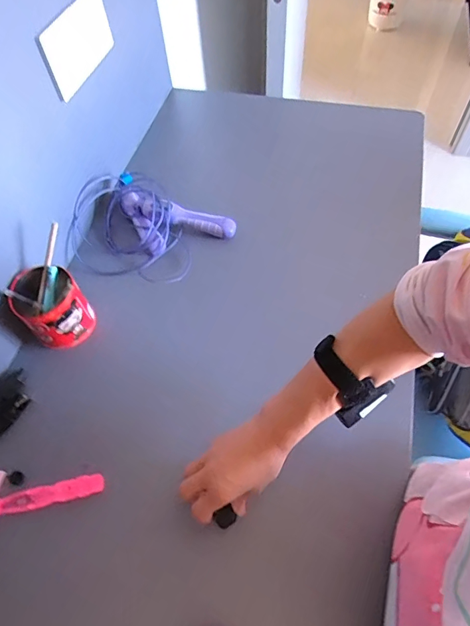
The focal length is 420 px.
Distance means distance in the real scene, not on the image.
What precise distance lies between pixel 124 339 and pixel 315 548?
1.297 feet

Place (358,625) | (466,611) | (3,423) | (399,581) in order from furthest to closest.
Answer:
(3,423)
(358,625)
(399,581)
(466,611)

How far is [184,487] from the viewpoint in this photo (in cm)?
46.9

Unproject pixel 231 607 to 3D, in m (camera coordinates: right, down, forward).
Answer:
(-0.004, 0.338, 0.483)

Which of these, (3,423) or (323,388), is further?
(3,423)

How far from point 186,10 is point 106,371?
1.12 metres

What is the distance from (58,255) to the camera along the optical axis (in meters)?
0.71

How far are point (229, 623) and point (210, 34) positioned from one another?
142.4 centimetres

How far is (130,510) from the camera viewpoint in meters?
0.51

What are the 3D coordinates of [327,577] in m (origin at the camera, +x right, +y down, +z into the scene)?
(0.111, 0.318, 0.504)

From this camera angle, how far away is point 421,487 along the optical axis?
46.6 centimetres

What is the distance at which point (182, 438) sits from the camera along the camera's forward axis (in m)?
0.67

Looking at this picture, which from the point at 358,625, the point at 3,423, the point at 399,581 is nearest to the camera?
the point at 399,581

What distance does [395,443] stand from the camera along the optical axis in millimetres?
558

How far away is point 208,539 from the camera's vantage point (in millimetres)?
515

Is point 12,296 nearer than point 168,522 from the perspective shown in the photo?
No

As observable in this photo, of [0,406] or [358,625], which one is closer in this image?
[358,625]

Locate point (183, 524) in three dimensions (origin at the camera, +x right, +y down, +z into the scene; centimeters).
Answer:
(-6.4, 26.2, 52.1)

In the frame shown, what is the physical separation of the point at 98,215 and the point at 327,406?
554mm

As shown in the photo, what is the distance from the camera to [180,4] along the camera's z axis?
1.20 metres

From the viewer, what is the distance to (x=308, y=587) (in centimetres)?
49.9

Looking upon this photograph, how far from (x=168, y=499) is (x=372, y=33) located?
8.309 ft

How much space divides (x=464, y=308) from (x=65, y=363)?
1.757ft
